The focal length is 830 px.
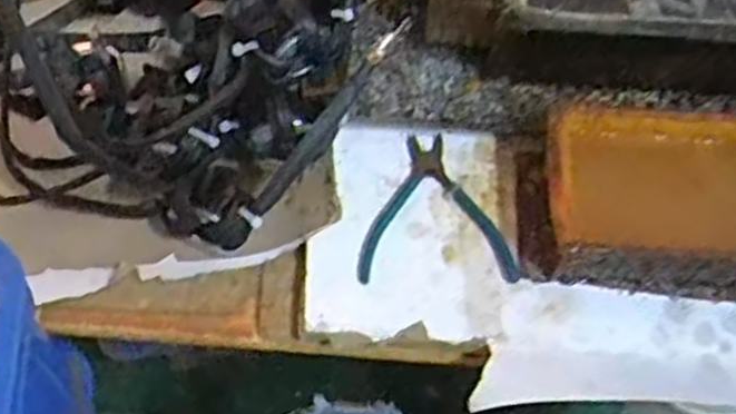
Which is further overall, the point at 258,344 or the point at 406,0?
the point at 406,0

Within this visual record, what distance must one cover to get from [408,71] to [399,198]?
0.455 feet

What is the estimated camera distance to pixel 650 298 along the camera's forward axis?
2.238 feet

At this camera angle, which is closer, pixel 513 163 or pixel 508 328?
pixel 508 328

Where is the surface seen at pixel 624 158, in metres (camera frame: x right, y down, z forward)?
(0.220, -0.041, 0.718)

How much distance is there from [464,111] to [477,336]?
0.711ft

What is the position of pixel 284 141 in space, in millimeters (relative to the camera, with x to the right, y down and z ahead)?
(-67, -52, 669)

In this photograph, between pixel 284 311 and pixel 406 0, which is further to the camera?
pixel 406 0

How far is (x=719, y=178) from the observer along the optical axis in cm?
67.0

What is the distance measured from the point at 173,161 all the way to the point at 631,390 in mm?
402

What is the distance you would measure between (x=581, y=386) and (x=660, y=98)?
1.008 feet

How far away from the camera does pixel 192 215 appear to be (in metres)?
0.657

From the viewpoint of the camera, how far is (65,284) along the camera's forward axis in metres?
0.669

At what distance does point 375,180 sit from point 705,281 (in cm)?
28.5

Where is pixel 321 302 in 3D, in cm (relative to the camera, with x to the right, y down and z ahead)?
(-3.8, 7.6, 65.7)

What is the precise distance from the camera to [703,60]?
2.442 feet

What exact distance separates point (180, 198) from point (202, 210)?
0.065 feet

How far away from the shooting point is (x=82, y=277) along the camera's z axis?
2.210ft

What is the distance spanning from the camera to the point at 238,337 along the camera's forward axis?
2.178ft

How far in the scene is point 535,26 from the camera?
0.703 metres

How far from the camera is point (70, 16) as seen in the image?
0.790 meters
